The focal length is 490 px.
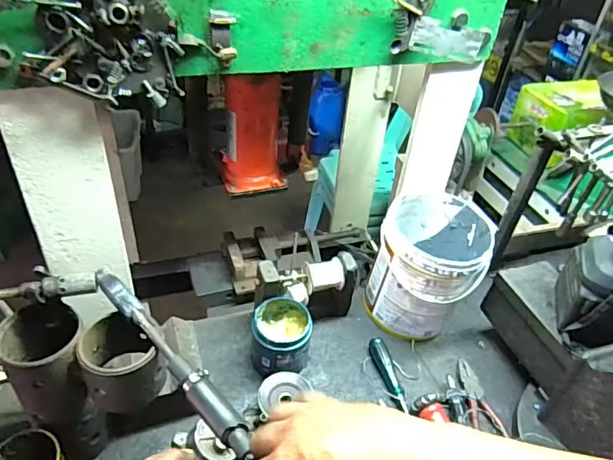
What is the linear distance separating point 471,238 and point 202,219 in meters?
1.761

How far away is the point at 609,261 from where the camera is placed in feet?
2.080

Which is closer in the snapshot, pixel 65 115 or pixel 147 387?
pixel 147 387

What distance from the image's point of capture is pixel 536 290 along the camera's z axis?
77.4 centimetres

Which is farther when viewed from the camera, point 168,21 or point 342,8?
point 342,8

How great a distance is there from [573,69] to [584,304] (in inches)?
50.63

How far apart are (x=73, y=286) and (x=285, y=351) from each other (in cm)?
32.4

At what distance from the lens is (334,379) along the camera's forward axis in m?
0.800

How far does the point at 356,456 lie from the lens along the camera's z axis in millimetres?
313

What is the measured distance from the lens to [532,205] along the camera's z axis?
138.3 cm

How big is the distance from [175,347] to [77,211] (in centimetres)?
28.0

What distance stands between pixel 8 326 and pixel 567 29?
70.34 inches

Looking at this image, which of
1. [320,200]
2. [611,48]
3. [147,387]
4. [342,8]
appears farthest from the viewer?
[320,200]

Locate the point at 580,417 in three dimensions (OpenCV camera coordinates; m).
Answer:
(0.367, 0.252, 0.659)

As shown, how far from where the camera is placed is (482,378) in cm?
81.8

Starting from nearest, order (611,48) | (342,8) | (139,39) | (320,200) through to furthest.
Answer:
(139,39)
(342,8)
(611,48)
(320,200)

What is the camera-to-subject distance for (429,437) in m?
0.315

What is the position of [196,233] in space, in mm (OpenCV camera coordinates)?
(-549, 16, 2459)

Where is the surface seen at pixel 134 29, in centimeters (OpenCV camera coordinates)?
(-21.9, -25.4, 62.4)

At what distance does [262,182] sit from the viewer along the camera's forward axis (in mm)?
983

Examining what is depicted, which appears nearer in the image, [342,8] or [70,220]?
[342,8]

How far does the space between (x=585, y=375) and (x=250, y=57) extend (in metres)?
0.624

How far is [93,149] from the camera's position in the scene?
0.738 metres
